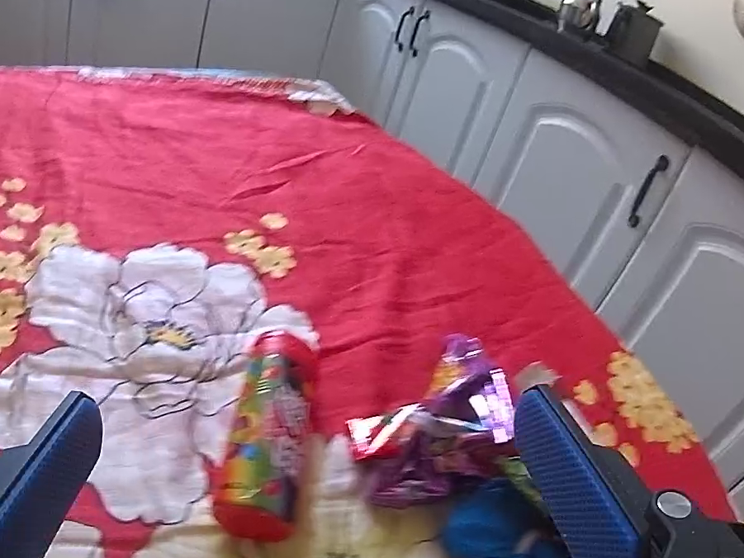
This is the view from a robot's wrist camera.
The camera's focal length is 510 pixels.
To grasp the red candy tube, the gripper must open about 3.0 centimeters.
